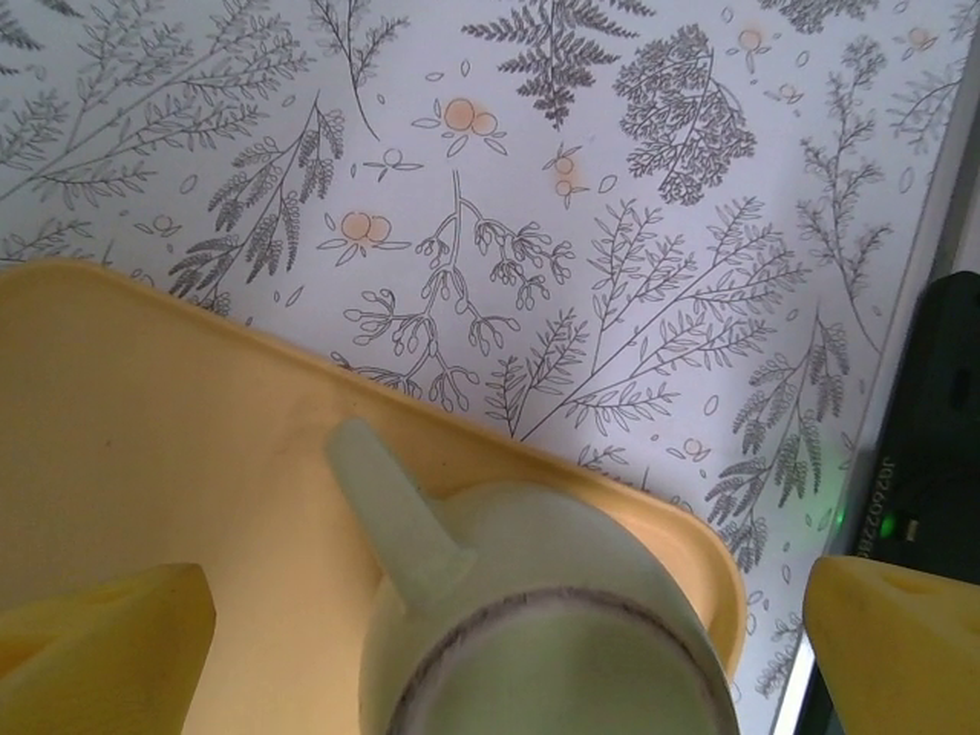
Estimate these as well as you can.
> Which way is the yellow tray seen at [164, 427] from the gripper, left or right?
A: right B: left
B
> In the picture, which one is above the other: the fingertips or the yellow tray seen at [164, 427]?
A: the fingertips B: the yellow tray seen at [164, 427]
B
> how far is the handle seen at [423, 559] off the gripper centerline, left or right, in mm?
15 mm to the left
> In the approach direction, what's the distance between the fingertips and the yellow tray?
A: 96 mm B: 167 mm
A
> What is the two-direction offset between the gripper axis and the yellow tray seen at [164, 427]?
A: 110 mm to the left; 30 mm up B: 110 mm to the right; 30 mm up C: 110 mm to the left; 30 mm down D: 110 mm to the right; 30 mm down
C
